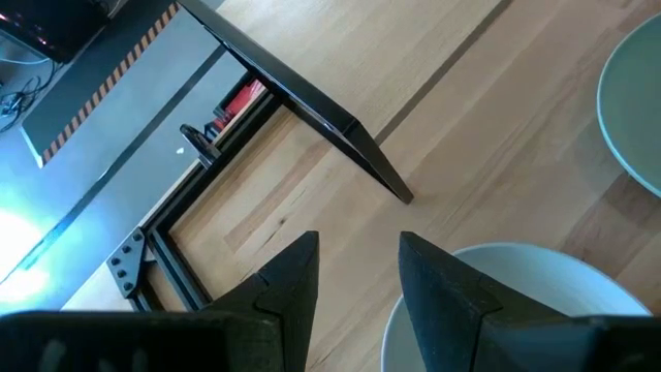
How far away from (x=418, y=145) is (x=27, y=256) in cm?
234.8

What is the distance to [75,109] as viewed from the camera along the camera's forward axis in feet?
6.848

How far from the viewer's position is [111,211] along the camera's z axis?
171.7 cm

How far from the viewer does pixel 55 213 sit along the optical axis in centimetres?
186.1

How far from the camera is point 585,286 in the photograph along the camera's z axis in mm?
248

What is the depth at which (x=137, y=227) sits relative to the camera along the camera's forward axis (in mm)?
407

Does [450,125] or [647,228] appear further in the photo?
[450,125]

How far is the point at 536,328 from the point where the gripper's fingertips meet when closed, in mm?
66

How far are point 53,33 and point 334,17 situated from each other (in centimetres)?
277.5

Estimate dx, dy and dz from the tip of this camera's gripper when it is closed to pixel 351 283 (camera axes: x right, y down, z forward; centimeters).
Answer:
(0.8, 7.2, 21.4)

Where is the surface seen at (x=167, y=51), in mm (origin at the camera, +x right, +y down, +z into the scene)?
(-969, -809, 1950)

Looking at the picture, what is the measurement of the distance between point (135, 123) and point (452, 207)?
6.544 ft

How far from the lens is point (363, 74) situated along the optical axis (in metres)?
0.215

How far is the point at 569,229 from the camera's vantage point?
27.6cm

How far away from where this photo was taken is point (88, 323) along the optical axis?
0.034 m

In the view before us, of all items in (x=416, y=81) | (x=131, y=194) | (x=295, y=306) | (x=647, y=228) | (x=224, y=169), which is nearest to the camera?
(x=295, y=306)

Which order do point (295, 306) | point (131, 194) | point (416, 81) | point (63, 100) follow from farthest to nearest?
1. point (63, 100)
2. point (131, 194)
3. point (416, 81)
4. point (295, 306)

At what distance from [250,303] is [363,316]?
0.271m

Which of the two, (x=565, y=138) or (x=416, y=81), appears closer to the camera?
(x=416, y=81)

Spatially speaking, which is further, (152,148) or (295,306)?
(152,148)

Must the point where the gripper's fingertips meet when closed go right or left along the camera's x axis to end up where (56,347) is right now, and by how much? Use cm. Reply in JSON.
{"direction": "left", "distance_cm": 3.9}

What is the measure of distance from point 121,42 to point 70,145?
0.726m

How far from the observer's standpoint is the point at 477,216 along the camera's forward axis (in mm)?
303

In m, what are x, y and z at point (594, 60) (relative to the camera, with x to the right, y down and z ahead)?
(0.246, -0.121, 0.311)

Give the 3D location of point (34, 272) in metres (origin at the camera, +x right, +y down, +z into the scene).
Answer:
(-1.596, 0.447, 1.771)

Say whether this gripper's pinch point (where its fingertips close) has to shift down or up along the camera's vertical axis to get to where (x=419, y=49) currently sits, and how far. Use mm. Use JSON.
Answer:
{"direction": "up", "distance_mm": 106}

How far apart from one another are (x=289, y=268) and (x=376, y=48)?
183 millimetres
